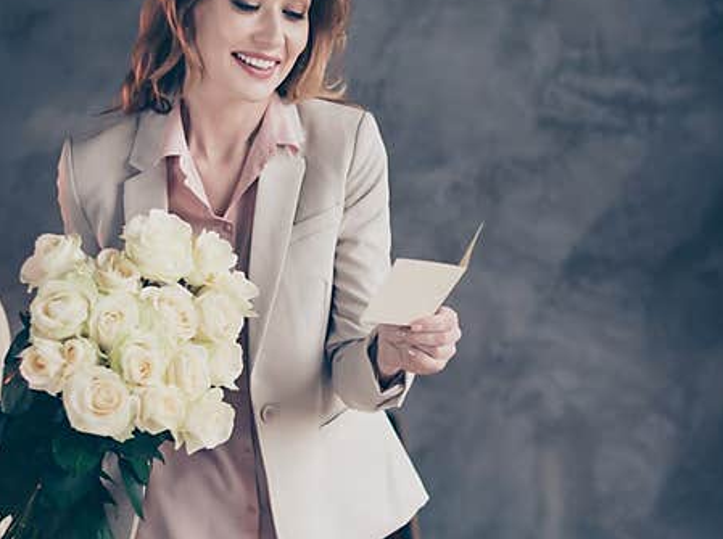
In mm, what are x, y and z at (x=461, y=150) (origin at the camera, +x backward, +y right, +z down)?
(-3319, 244, -290)

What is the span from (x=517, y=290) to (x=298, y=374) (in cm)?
160

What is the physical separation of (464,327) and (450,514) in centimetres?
47

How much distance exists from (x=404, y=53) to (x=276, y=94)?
55.3 inches

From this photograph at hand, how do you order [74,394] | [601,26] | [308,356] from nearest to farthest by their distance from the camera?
[74,394] < [308,356] < [601,26]

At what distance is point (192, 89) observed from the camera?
1929 mm

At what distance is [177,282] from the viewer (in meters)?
1.38

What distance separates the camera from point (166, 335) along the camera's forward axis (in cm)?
131

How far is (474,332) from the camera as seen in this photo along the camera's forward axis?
3315 mm

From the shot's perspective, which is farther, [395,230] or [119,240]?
[395,230]

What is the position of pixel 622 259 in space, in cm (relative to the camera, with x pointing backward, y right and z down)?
(-329, 63, -2)

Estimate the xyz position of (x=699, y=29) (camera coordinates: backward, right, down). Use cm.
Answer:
(-326, 81, -57)

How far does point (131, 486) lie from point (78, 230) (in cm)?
58

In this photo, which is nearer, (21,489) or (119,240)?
(21,489)

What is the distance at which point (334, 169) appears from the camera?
1.88 metres

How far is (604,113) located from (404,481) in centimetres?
163

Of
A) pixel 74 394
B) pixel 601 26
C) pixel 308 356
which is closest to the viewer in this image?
pixel 74 394

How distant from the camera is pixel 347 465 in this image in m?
1.82

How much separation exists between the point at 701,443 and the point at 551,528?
42 cm

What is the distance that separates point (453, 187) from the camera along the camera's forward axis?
332 cm

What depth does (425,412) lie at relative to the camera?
3337 mm

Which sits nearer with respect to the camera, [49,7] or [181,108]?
[181,108]

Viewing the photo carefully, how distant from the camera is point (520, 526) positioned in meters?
3.32
